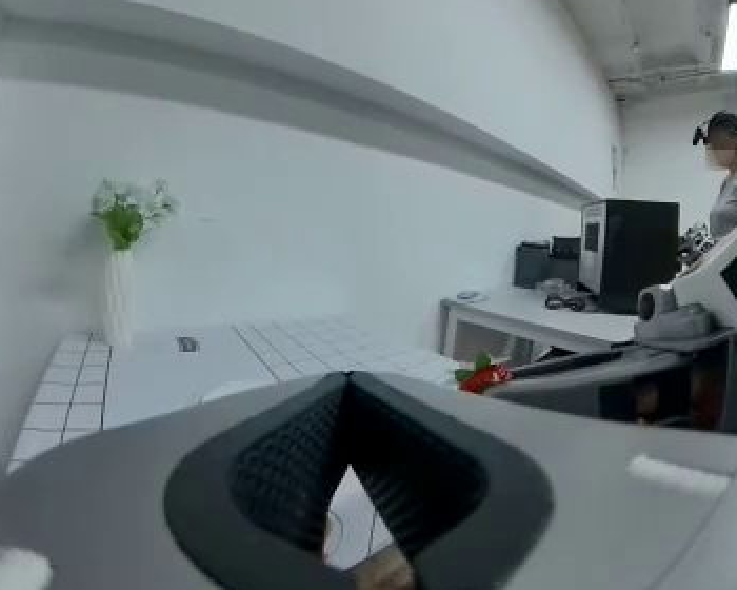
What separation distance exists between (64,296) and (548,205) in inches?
83.57

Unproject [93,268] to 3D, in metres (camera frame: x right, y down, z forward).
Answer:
(-0.556, -0.027, 0.524)

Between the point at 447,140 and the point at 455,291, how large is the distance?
582mm

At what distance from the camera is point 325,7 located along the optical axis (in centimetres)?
58.6

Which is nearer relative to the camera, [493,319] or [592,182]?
[493,319]

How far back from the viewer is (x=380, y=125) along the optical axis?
34.16 inches

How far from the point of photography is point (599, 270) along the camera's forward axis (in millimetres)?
1118

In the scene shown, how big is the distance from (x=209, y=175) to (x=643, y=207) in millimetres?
1438

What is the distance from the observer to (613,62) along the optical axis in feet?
7.076

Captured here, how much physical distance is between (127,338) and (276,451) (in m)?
0.668

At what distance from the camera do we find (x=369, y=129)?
2.784 ft

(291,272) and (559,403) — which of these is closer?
(559,403)

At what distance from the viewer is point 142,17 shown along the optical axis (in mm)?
387

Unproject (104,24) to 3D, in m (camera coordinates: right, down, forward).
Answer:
(-0.546, -0.518, 0.371)

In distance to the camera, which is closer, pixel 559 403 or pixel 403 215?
pixel 559 403

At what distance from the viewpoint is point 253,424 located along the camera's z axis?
0.080 metres

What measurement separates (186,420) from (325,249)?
78.3 cm

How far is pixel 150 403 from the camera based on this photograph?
44.0cm

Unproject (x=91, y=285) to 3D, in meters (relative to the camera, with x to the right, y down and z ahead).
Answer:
(-0.563, 0.007, 0.528)

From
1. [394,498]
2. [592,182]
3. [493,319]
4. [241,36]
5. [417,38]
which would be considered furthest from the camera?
[592,182]

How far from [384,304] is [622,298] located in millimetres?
928

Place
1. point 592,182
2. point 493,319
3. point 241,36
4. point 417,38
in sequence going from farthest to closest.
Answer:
point 592,182 → point 493,319 → point 417,38 → point 241,36

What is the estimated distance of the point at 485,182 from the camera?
1.237 meters
